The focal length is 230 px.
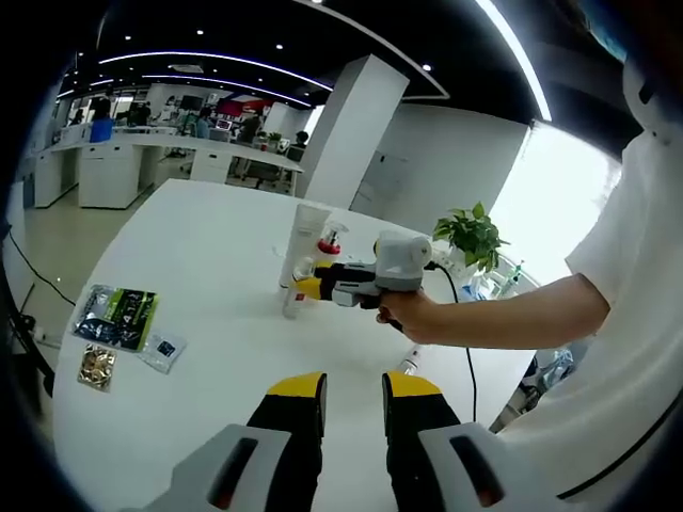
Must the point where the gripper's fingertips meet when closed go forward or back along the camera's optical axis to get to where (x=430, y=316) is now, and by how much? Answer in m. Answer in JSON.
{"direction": "forward", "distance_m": 0.165}

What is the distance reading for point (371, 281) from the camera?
1.161 ft

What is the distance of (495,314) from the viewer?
0.252m

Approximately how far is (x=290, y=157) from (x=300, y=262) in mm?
3827

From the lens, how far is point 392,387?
0.089m

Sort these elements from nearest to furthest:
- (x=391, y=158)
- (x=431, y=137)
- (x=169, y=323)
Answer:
(x=169, y=323), (x=431, y=137), (x=391, y=158)

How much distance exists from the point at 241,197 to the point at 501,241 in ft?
3.938

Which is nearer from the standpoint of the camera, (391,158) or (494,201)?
(494,201)

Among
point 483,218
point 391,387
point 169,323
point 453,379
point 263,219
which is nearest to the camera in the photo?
point 391,387

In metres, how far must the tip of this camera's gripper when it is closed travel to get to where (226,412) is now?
0.199

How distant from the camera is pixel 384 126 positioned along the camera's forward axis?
2.490 metres

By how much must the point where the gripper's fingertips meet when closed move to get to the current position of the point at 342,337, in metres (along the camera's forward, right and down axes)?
(0.272, -0.015, 0.070)

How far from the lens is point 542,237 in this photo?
164.7 cm

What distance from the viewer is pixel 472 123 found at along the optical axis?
220.0 centimetres

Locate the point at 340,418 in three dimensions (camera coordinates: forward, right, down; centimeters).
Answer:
(25.4, -1.4, 19.7)

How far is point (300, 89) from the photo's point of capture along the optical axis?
14.023 feet

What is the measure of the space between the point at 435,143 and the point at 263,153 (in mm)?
2372

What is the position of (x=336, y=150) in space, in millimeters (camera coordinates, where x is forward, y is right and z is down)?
(2481, -185, -1467)

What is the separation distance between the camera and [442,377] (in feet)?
1.294

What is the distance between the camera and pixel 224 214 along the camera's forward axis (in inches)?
24.17

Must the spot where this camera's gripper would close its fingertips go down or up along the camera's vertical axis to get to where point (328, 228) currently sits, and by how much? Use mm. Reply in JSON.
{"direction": "up", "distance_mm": 123}

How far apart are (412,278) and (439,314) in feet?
0.205

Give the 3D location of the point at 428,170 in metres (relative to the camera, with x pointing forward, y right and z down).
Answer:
(2.781, 1.063, -1.397)

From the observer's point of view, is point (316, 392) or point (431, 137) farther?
point (431, 137)

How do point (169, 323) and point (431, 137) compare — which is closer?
point (169, 323)

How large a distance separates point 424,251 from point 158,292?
42.2 centimetres

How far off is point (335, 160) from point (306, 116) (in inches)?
148.82
